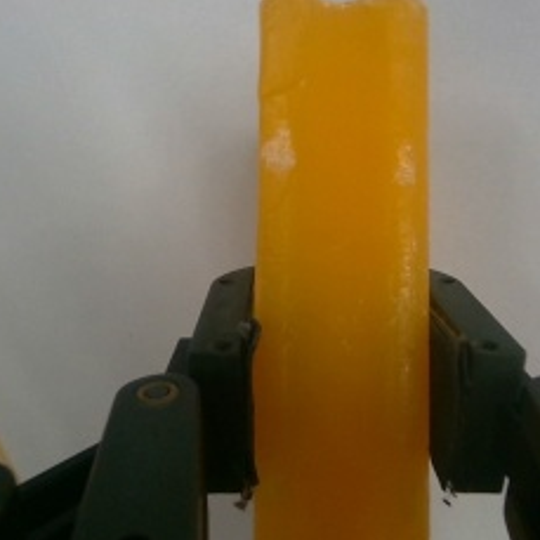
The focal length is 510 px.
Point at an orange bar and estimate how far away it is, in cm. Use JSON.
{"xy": [340, 380], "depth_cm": 8.0}
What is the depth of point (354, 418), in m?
0.08
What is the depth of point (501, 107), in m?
0.15
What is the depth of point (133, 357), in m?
0.15
